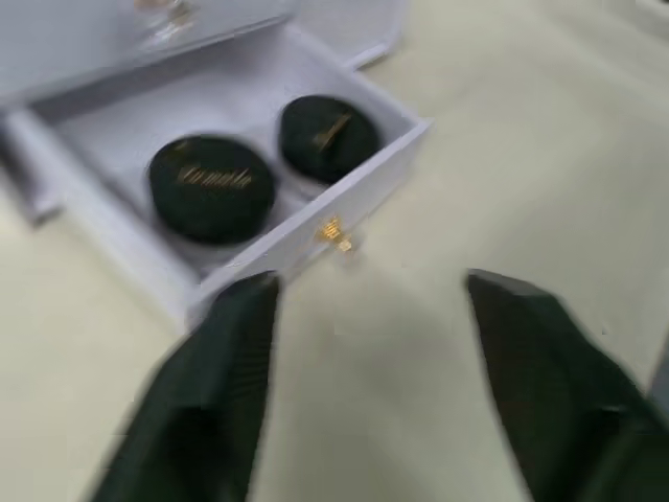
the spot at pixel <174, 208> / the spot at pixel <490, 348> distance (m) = 0.123
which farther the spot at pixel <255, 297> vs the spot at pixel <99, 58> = spot at pixel <99, 58>
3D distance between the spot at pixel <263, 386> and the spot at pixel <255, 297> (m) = 0.017
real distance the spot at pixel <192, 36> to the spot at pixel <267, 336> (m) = 0.147
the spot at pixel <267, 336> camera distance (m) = 0.082
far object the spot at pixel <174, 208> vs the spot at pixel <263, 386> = spot at pixel <174, 208>
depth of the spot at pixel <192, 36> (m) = 0.171
